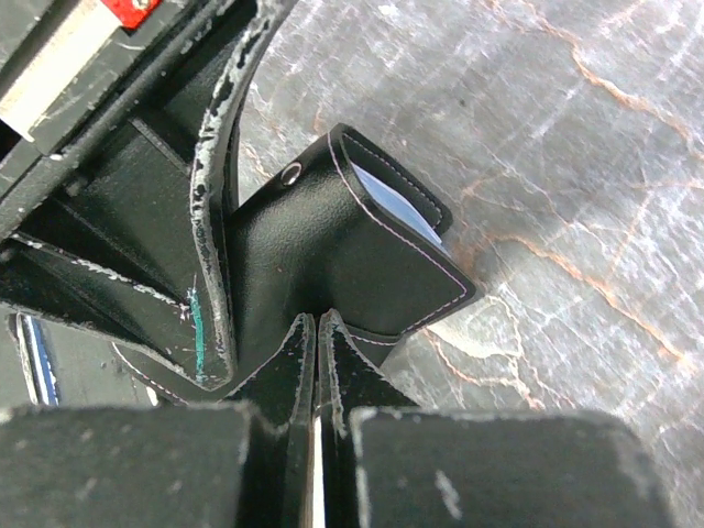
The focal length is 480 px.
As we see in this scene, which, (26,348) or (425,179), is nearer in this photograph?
(425,179)

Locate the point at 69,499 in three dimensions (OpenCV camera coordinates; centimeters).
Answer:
(-1.8, 1.5, 2.9)

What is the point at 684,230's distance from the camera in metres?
0.142

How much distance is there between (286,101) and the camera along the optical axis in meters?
0.202

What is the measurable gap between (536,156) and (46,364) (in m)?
0.241

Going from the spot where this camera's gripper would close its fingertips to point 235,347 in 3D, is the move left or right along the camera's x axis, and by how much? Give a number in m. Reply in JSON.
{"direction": "left", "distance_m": 0.025}

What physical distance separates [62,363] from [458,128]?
0.700 ft

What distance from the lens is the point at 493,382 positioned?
155mm

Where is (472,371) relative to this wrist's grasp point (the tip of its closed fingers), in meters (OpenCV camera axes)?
(0.050, 0.018, 0.009)

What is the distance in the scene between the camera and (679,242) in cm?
14.2

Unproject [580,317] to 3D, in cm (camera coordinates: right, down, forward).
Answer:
(6.9, 1.6, 14.9)

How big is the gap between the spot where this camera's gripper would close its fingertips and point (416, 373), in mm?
42

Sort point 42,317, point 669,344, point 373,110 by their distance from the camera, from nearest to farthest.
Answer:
point 42,317 < point 669,344 < point 373,110

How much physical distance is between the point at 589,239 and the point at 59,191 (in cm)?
14.9

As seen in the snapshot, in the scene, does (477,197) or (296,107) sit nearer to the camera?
(477,197)

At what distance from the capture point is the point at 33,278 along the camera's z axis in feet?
0.383

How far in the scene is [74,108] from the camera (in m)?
0.075

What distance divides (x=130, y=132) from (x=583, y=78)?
0.460 ft

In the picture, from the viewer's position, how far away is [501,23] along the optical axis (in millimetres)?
172

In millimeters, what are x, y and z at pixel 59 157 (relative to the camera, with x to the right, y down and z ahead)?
(-56, -20, 87)

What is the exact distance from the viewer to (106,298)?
0.130 meters

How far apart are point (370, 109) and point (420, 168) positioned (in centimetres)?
3.3

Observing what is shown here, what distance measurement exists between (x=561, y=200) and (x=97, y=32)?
13.7 cm

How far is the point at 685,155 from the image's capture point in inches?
5.71

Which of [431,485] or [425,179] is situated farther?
[425,179]

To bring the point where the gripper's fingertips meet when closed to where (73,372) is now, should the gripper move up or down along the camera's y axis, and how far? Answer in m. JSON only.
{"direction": "down", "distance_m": 0.036}

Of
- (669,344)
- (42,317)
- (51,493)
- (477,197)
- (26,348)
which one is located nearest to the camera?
(51,493)
